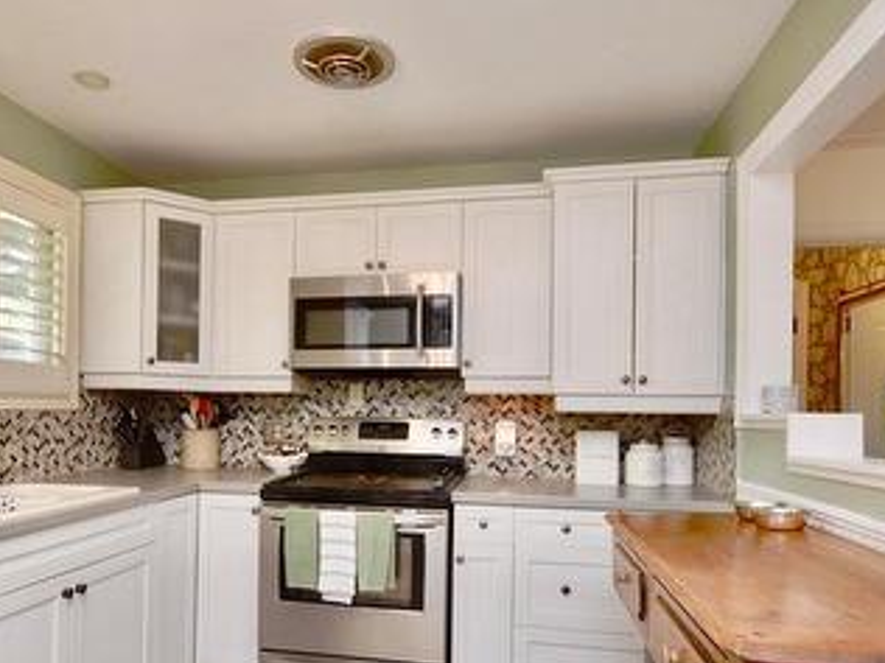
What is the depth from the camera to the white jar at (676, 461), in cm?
266.2
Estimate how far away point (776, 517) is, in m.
1.693
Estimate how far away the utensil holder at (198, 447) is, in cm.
311.0
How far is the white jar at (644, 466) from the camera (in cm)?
263.7
